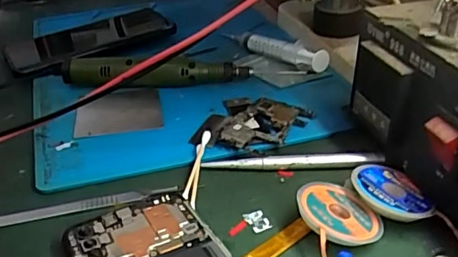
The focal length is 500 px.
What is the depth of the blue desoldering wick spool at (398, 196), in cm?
27.8
